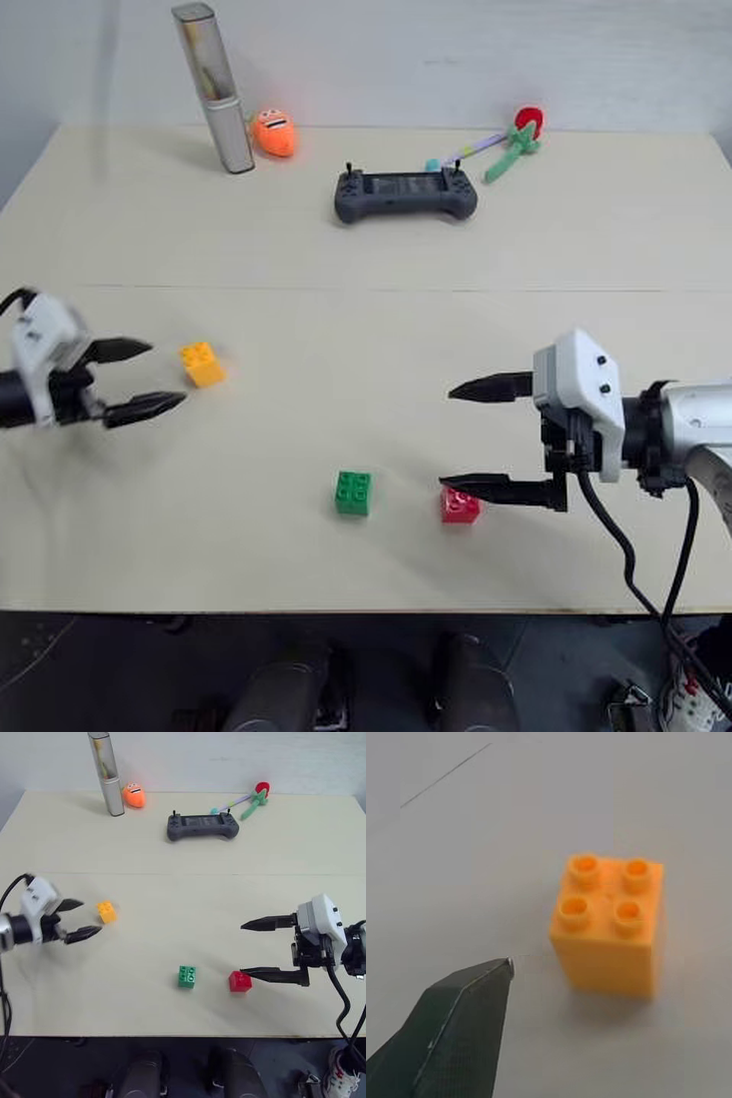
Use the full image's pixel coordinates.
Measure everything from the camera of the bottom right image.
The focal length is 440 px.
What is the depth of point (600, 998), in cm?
14.4
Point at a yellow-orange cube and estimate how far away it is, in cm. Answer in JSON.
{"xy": [607, 924], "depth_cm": 12.1}
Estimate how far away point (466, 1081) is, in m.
0.07
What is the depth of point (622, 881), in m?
0.13
